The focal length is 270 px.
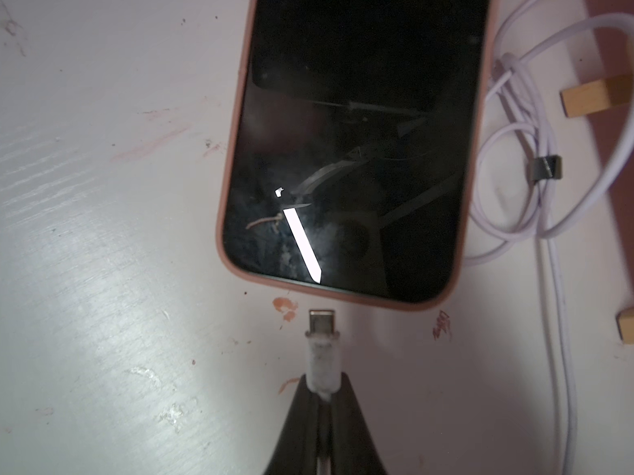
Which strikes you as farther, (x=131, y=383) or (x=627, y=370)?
(x=627, y=370)

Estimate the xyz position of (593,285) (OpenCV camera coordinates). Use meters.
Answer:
(0.198, 0.032, 0.191)

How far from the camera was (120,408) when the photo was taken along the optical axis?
0.383ft

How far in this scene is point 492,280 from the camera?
0.556ft

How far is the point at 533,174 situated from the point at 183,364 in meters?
0.226

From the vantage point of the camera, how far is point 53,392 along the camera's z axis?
0.112 meters

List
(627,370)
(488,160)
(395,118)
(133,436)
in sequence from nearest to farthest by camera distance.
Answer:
(395,118), (133,436), (488,160), (627,370)

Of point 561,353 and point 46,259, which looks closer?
point 46,259

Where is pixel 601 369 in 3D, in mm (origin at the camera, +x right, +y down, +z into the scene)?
(201, 87, 189)

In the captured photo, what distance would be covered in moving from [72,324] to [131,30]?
0.409 ft

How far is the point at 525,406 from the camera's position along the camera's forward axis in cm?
17.0

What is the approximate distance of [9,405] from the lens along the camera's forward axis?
108 millimetres

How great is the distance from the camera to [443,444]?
0.154 m

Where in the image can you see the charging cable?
(526, 136)

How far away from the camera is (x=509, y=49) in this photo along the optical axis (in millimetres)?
185

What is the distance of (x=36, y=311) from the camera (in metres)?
0.112
